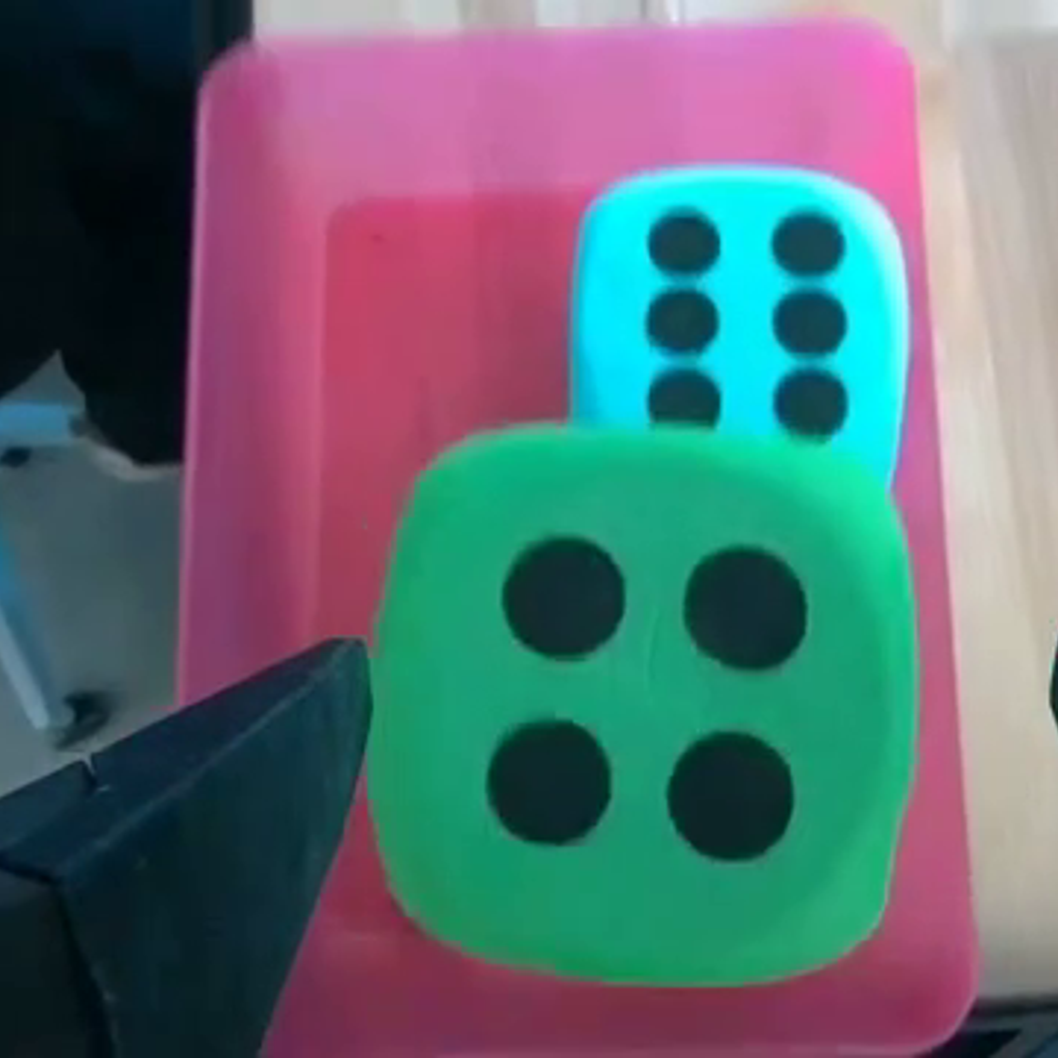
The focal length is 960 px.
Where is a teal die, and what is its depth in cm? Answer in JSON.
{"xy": [736, 295], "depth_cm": 22.1}
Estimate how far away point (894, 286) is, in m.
0.223
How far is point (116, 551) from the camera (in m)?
1.123
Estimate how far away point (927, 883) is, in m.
0.228
